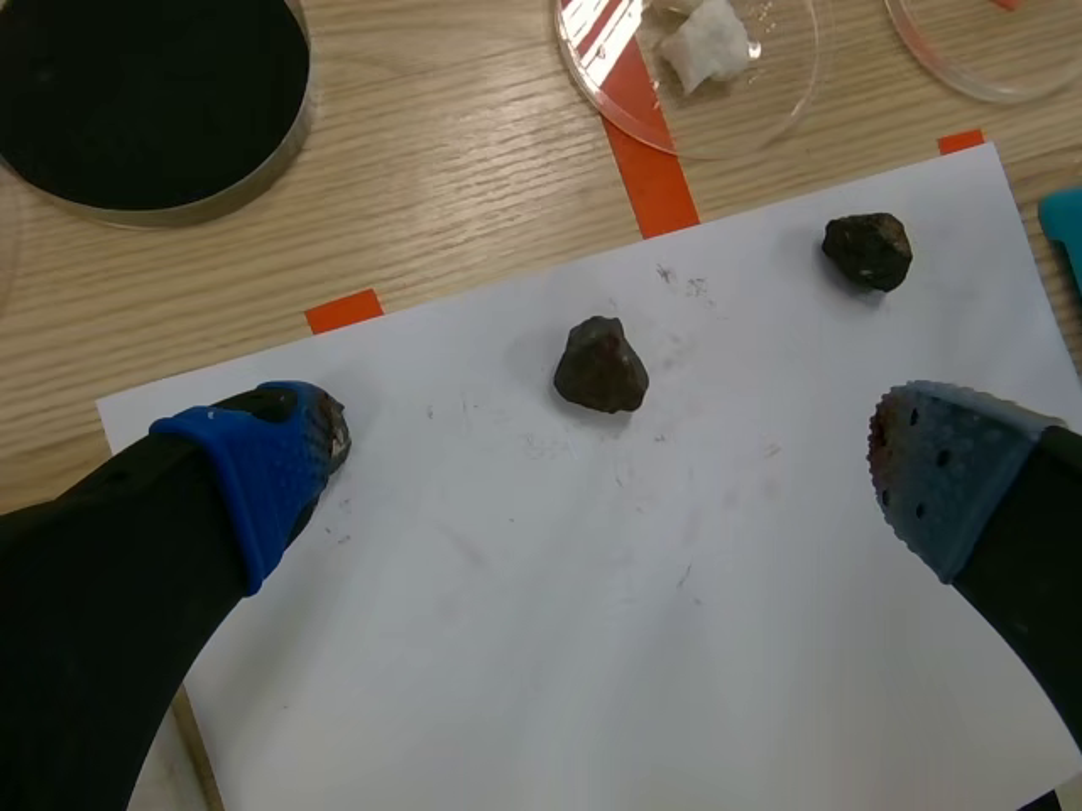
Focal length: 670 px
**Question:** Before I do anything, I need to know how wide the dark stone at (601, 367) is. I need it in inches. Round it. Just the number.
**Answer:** 1

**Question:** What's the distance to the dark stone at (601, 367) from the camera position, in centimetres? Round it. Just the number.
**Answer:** 18

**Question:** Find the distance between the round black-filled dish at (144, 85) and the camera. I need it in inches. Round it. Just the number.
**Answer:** 7

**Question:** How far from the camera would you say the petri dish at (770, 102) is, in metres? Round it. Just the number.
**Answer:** 0.22

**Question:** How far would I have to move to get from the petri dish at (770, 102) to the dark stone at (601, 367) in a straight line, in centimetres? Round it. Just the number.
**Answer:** 12

